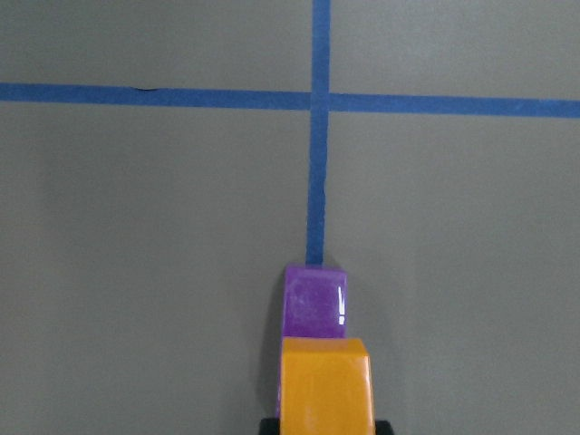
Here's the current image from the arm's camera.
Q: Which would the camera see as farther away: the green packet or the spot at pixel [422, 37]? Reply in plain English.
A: This image doesn't seem to have a green packet in it.
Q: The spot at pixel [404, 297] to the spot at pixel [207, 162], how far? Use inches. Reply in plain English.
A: Roughly 5.2 in in a straight line.
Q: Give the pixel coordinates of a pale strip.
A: This image doesn't seem to have a pale strip in it.
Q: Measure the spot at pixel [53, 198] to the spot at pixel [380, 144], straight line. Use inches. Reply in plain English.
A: Roughly 7.2 in.
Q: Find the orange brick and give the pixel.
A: [326, 381]
